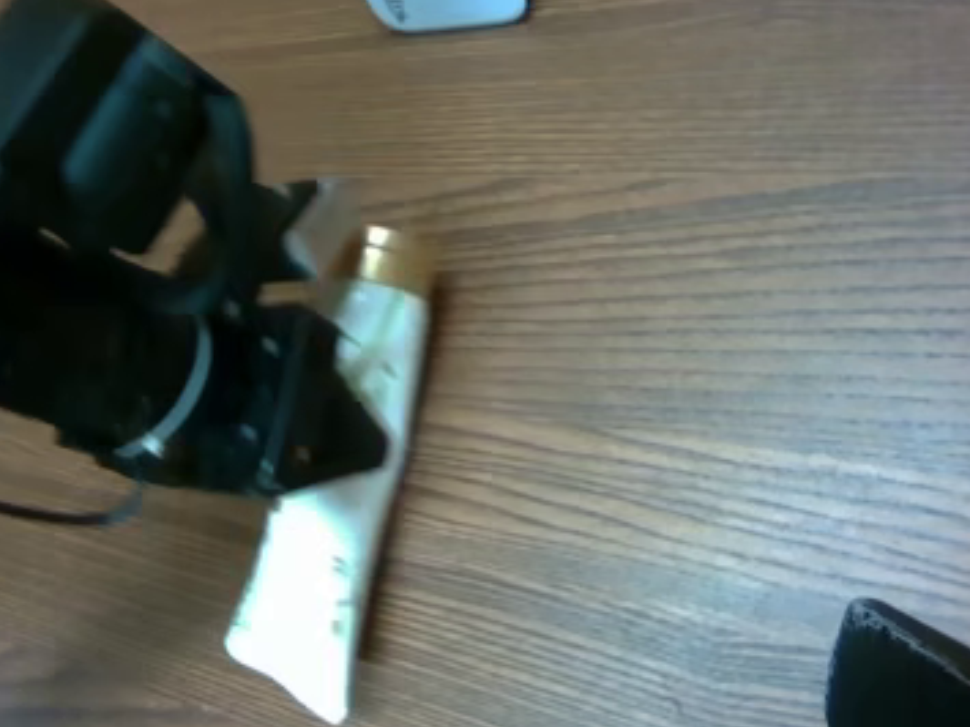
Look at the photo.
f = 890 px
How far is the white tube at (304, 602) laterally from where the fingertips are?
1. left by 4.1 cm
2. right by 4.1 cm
1. left by 4.1 cm
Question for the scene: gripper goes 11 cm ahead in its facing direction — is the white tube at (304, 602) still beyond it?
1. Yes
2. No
1. Yes
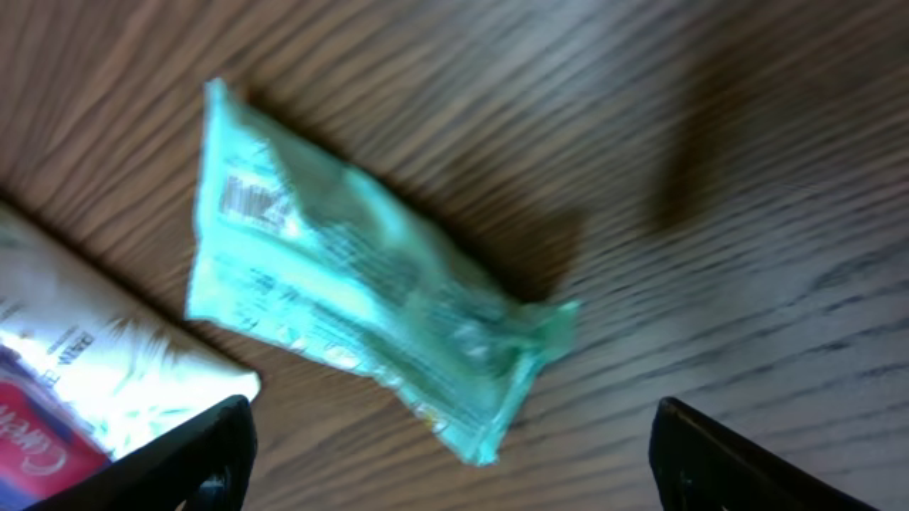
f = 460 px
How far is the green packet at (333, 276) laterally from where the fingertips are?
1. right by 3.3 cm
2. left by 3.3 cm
2. left by 3.3 cm
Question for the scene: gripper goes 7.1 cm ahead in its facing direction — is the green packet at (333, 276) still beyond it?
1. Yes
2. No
2. No
